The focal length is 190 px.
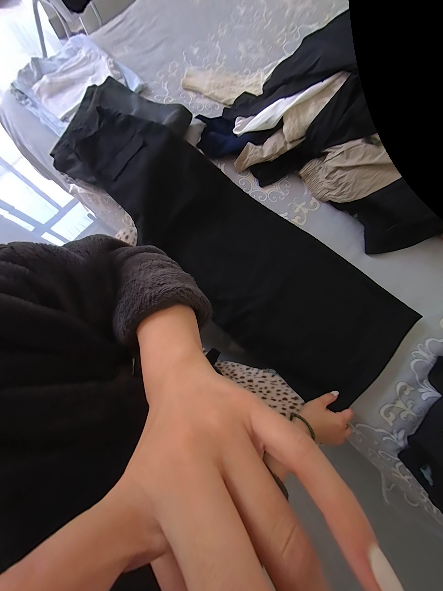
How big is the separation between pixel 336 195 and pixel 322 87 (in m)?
0.242

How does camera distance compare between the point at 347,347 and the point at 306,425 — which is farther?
the point at 347,347

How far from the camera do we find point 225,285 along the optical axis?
0.533 metres

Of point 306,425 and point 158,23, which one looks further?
point 158,23

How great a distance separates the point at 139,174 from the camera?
503 mm

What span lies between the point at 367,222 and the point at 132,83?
2.982ft

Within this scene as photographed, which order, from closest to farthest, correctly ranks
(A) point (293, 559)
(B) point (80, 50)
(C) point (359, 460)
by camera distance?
(A) point (293, 559), (B) point (80, 50), (C) point (359, 460)

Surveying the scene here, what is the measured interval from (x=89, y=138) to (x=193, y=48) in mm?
620

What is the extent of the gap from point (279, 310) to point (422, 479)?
452 mm

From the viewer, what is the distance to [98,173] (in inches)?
19.90

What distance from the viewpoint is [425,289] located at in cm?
52.9

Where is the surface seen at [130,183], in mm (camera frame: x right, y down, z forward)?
(-239, -293, 504)

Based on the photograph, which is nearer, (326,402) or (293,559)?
(293,559)

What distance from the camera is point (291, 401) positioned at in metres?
0.464

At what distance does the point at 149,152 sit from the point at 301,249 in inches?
18.80

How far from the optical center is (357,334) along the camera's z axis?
0.497 metres

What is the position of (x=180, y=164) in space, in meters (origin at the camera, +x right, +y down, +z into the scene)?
(-0.107, -0.345, 0.508)

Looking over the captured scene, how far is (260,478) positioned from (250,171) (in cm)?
68.9

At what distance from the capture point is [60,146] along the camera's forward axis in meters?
0.519

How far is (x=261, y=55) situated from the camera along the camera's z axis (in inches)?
29.21

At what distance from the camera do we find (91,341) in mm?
197

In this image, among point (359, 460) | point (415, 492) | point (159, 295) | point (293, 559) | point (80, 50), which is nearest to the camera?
point (293, 559)

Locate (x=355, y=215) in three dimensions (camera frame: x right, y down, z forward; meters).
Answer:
(0.397, -0.237, 0.572)
